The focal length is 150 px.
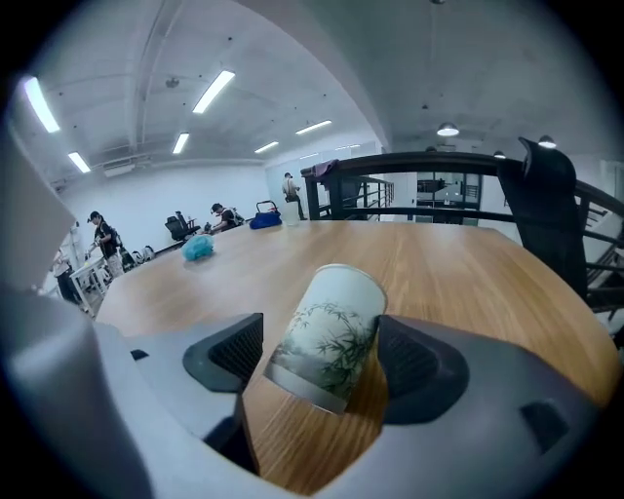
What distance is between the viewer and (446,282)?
0.572ft

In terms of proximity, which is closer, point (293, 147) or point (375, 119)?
point (375, 119)

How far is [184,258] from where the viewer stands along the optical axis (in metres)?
0.40

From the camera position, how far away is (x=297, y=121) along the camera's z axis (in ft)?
14.39

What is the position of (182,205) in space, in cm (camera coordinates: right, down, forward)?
(-483.8, -145.2, 416.0)

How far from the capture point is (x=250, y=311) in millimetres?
176

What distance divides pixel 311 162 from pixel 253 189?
3.20 metres

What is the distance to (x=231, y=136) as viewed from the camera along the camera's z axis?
178.44 inches

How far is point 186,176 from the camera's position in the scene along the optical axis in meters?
4.10

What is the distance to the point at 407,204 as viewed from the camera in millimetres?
6182

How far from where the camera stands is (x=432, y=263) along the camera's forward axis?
0.22m

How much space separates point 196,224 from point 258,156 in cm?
421.0

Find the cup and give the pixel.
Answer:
(326, 336)

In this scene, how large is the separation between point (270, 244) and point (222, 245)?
215mm

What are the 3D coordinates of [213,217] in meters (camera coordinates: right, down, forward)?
(-4.189, -1.110, 5.223)

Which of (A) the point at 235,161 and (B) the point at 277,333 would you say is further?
(A) the point at 235,161

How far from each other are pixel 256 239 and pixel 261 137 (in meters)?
6.78

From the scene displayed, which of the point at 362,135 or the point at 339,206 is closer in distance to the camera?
the point at 339,206
